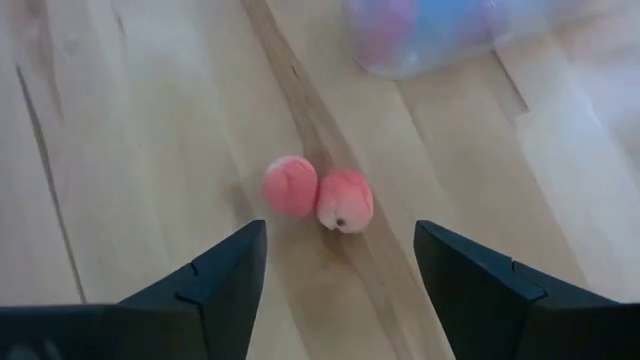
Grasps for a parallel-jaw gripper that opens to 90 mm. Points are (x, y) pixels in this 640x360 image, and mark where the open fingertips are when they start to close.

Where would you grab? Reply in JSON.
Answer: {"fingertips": [[305, 247], [332, 146]]}

